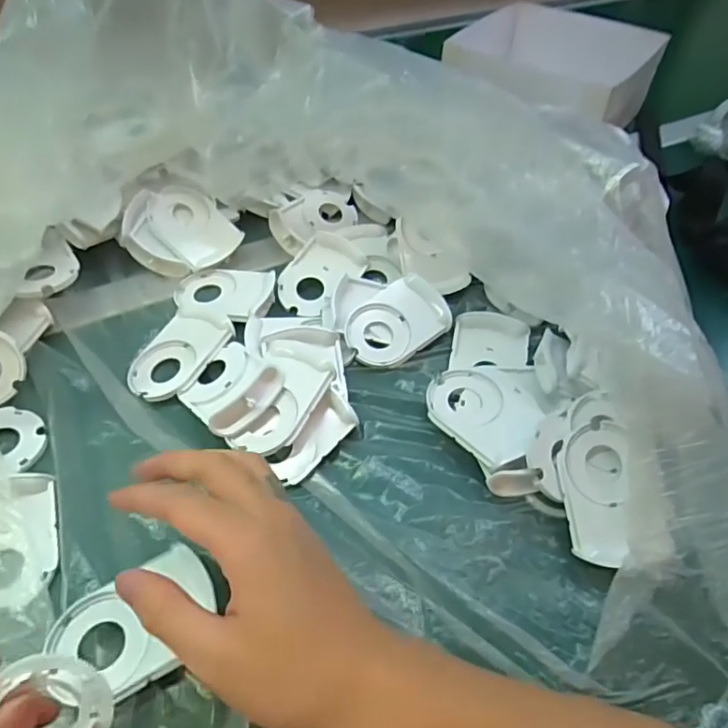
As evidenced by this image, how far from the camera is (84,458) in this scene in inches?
13.89

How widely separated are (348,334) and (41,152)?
0.856 ft

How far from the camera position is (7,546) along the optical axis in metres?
0.30

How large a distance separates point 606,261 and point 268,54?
324 mm

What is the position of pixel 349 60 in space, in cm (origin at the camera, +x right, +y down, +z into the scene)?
(-1.2, -24.8, 44.3)

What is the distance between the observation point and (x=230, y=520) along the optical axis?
0.760ft

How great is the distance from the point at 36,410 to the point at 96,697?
24.7 centimetres

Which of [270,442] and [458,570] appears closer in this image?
[458,570]

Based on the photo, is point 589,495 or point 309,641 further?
point 589,495

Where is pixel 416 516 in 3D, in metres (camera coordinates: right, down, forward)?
(0.033, 0.095, 0.338)

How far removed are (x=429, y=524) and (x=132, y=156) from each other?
409 millimetres

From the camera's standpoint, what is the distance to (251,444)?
35.2 centimetres

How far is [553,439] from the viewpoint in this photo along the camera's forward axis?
33.7 centimetres

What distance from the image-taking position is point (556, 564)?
32.2cm

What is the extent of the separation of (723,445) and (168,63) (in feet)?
1.60

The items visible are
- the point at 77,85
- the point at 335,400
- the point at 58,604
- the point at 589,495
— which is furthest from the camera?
the point at 77,85

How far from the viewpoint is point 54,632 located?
0.914 feet

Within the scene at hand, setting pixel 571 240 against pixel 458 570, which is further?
pixel 571 240

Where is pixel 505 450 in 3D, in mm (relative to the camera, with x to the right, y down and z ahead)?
(88, 54, 339)

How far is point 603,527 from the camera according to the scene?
316mm

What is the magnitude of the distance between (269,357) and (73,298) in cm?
19.3

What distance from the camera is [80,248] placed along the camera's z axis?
468 mm

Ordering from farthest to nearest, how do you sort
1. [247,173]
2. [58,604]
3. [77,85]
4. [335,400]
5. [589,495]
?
[247,173] > [77,85] > [335,400] > [589,495] > [58,604]
